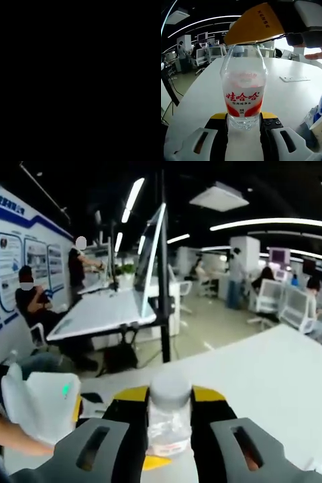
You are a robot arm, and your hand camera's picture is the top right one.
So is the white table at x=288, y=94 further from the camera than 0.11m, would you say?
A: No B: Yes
B
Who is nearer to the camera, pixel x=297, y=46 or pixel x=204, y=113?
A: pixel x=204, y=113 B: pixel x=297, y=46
B
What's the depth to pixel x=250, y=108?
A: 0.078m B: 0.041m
A
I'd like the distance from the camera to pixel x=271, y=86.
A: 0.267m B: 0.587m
A
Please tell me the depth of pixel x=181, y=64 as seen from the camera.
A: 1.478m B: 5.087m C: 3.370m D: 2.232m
D
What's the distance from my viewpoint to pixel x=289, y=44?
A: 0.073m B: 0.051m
A
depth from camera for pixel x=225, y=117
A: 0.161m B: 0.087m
B
